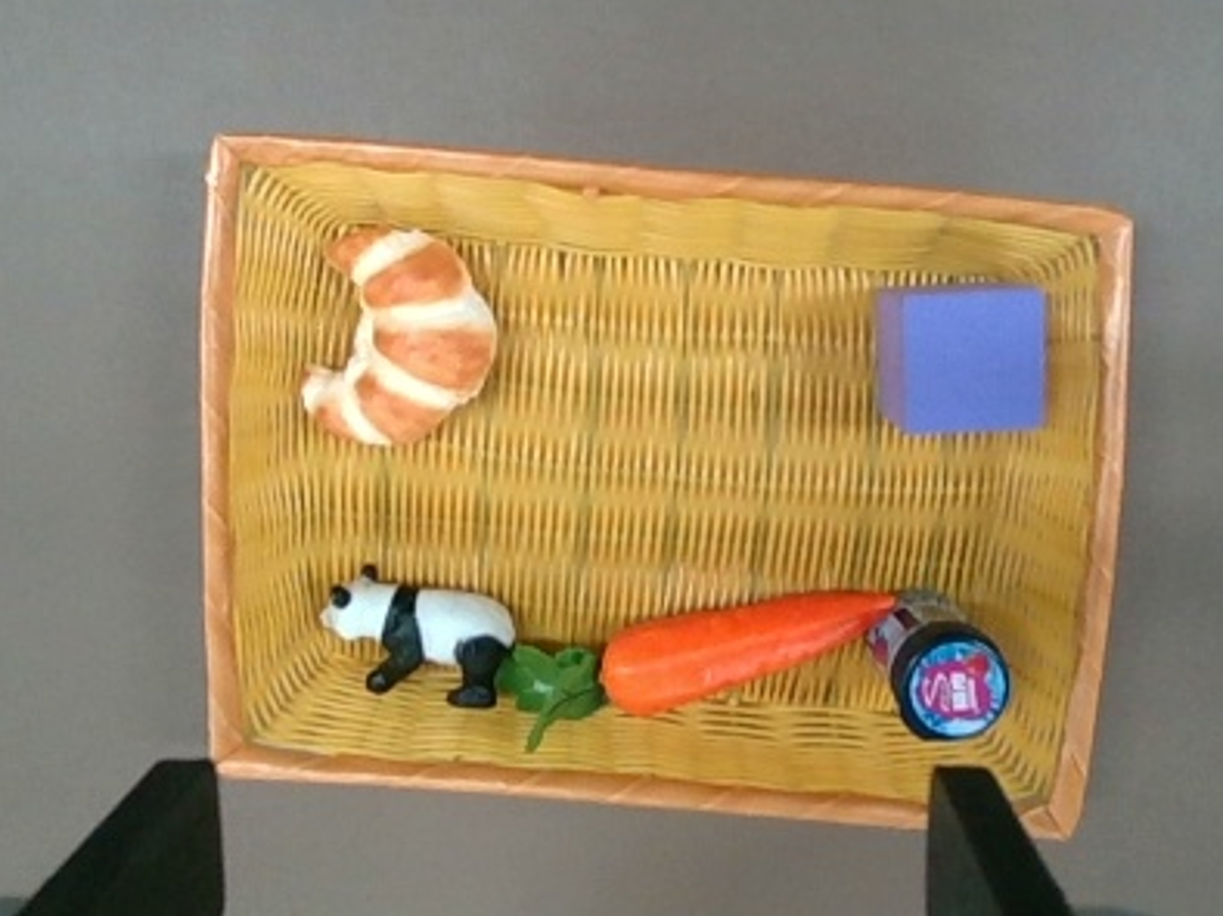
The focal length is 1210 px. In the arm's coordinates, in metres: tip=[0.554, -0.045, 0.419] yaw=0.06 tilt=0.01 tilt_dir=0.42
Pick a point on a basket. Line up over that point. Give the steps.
Basket: at (678, 445)
Where the gripper would land: (623, 439)
Offset right in the picture ≈ 0.026 m
Offset up in the picture ≈ -0.005 m
Picture right, in the arm's axes = (cos(yaw), sin(yaw)) = (cos(0.06), sin(0.06)) = (0.998, 0.060)
Picture up, in the arm's axes = (-sin(yaw), cos(yaw)) = (-0.060, 0.998)
Move = offset right · picture right + offset up · picture up = 0.026 · (0.998, 0.060) + (-0.005) · (-0.060, 0.998) = (0.026, -0.003) m
Goal = tip + move = (0.554, -0.045) + (0.026, -0.003) = (0.580, -0.048) m
Distance to move = √(0.026² + (-0.003)²) = 0.026 m
Lined up before the move (within 0.02 m)? 0.026 ≥ 0.02, so no
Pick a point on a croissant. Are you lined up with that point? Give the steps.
Croissant: at (423, 355)
Where the gripper would land: (623, 439)
Offset right in the picture ≈ -0.084 m
Offset up in the picture ≈ 0.045 m
Picture right, in the arm's axes = (cos(yaw), sin(yaw)) = (cos(0.06), sin(0.06)) = (0.998, 0.060)
Picture up, in the arm's axes = (-sin(yaw), cos(yaw)) = (-0.060, 0.998)
Move = offset right · picture right + offset up · picture up = -0.084 · (0.998, 0.060) + 0.045 · (-0.060, 0.998) = (-0.087, 0.040) m
Goal = tip + move = (0.554, -0.045) + (-0.087, 0.040) = (0.467, -0.005) m
Distance to move = √((-0.087)² + 0.040²) = 0.096 m
Lined up (within 0.02 m)? 0.096 ≥ 0.02, so no
